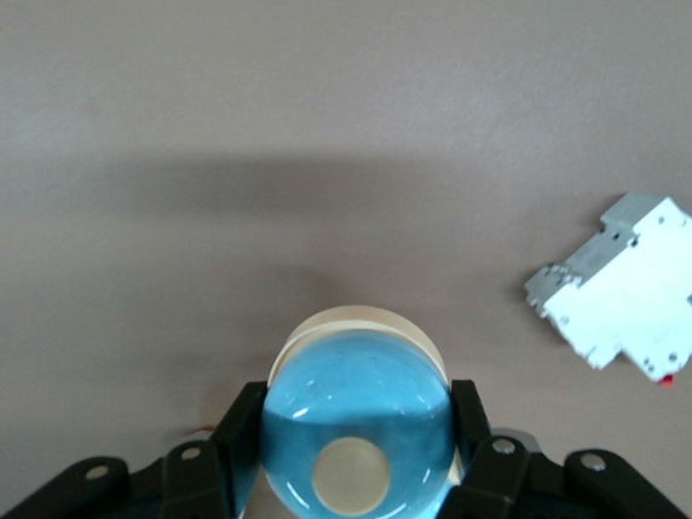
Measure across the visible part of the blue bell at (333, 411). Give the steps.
True span ~ 5.4 cm
Edge pixels: (263, 411), (451, 411)
Span in the image = 451 - 263 = 188 px
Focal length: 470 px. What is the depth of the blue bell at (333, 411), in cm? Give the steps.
Distance = focal length * true span / span in the image = 470 * 5.4 / 188 = 13.5 cm
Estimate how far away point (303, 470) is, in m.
0.125
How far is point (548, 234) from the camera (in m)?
0.241
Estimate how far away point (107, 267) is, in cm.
24.8
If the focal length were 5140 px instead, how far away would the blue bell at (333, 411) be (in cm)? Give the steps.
Distance = focal length * true span / span in the image = 5140 * 5.4 / 188 = 147.6 cm
